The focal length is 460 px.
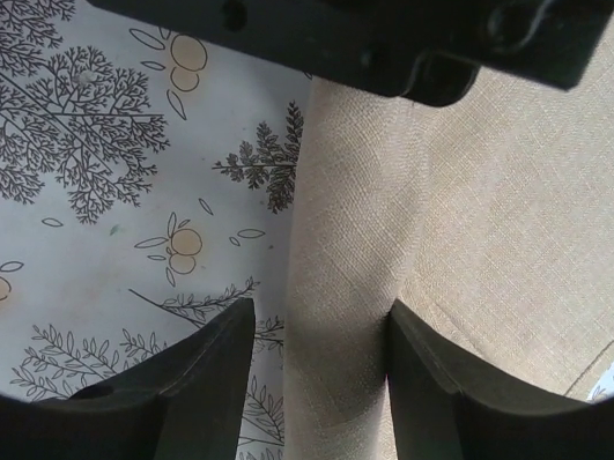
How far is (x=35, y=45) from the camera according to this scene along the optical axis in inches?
5.13

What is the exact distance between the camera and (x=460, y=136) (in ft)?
0.552

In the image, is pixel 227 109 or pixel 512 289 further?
pixel 512 289

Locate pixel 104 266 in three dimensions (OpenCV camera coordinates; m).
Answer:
(-0.067, 0.012, 0.151)

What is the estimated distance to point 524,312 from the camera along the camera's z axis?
20.1 cm

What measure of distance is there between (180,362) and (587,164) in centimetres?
17.9

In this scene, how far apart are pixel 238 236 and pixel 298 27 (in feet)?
0.354

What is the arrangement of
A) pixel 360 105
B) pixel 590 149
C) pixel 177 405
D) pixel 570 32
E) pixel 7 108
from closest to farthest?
1. pixel 570 32
2. pixel 177 405
3. pixel 360 105
4. pixel 7 108
5. pixel 590 149

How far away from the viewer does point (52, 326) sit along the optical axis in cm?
15.3

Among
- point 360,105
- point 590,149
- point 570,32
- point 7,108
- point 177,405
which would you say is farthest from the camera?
point 590,149

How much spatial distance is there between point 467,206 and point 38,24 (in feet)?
0.502

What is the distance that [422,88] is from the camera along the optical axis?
65 mm

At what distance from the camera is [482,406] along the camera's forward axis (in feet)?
0.204

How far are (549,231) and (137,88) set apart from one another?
16.9cm

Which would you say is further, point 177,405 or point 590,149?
point 590,149

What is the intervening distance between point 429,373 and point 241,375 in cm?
6.0

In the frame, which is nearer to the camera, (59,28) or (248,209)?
(59,28)

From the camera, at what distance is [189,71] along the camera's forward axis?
0.141 meters

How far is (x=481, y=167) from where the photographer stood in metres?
0.174

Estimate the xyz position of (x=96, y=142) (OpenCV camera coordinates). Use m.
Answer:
(-0.064, -0.026, 0.141)

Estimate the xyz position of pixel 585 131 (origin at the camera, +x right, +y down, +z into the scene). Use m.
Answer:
(0.113, -0.040, 0.181)

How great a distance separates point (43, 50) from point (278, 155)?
0.073 metres

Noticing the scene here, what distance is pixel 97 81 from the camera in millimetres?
136
